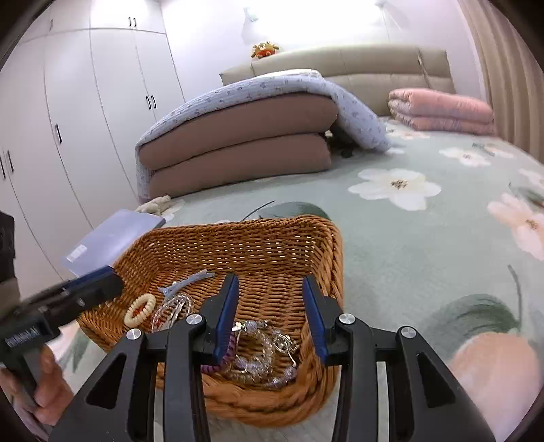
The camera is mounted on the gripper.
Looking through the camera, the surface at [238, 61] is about 138.1 cm away.
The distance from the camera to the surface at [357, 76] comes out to 111.1 cm.
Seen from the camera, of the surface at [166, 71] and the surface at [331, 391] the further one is the surface at [166, 71].
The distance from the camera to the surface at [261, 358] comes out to 14.0 cm.
